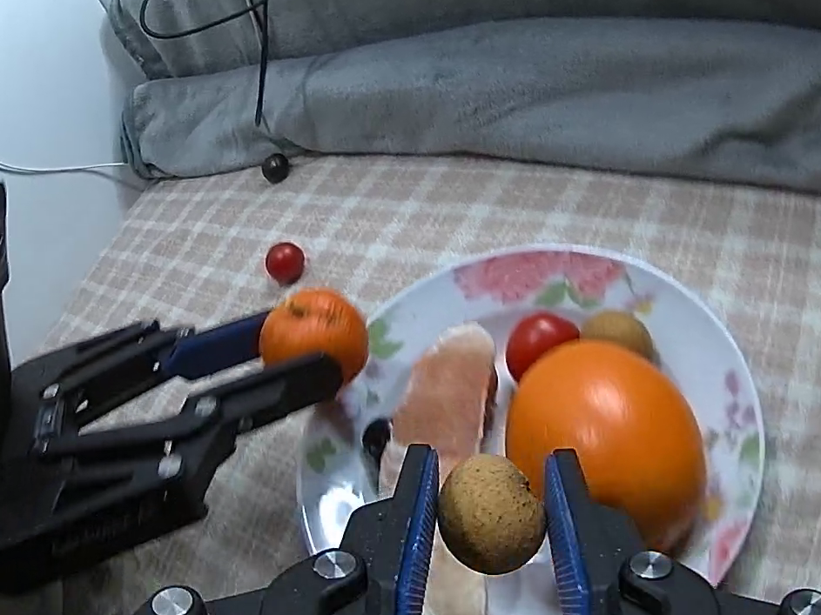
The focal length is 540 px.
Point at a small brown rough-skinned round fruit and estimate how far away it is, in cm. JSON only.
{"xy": [613, 325], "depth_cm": 20.0}
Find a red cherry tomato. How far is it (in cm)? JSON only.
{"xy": [535, 333], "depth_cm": 21.4}
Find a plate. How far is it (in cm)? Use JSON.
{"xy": [492, 290], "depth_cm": 24.1}
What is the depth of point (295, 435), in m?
0.257
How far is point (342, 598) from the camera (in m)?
0.074
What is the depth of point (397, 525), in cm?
9.3
